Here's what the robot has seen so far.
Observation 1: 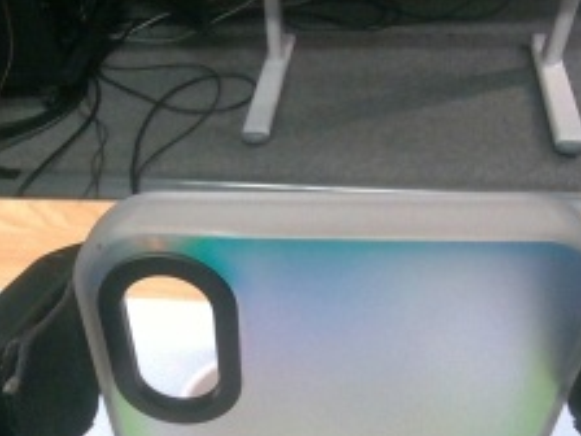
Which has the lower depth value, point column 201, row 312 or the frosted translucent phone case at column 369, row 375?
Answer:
the frosted translucent phone case at column 369, row 375
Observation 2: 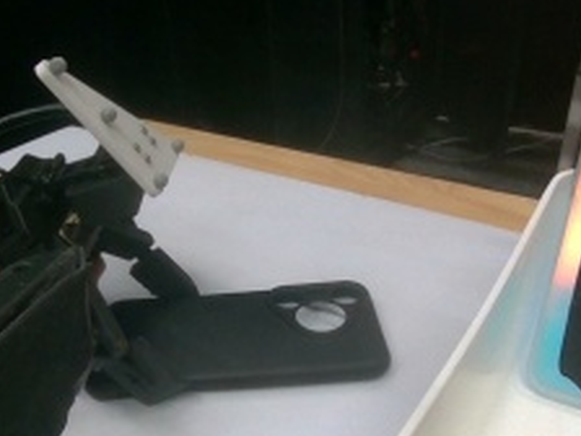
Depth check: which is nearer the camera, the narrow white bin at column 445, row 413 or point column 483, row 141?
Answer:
the narrow white bin at column 445, row 413
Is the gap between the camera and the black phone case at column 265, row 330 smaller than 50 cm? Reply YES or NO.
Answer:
YES
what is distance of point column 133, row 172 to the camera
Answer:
around 24.1 cm
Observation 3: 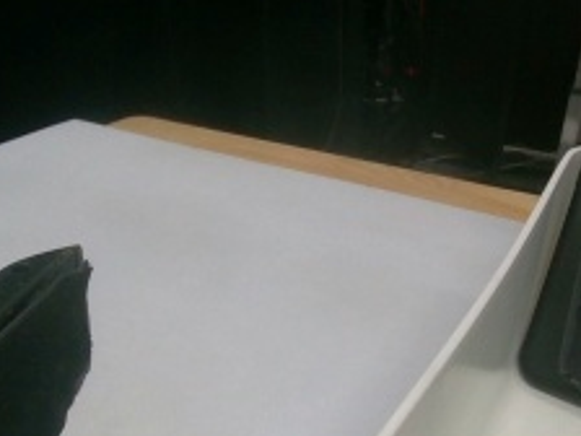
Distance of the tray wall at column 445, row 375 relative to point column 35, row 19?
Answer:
around 137.5 cm
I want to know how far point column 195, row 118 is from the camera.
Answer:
around 172.9 cm
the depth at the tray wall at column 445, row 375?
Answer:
around 15.7 cm
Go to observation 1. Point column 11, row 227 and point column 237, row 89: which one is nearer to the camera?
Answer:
point column 11, row 227
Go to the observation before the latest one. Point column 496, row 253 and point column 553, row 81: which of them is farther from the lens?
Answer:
point column 553, row 81
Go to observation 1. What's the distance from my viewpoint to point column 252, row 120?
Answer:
around 145.0 cm
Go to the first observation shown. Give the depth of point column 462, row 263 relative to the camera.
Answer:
around 6.6 cm
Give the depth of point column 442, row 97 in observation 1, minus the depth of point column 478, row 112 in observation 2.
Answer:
-37.4 cm
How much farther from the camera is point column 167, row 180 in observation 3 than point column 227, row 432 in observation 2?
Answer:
23.5 cm
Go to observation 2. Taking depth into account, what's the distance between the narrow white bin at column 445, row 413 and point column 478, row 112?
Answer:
around 186.2 cm
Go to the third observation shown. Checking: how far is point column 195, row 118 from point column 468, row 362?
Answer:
around 162.6 cm
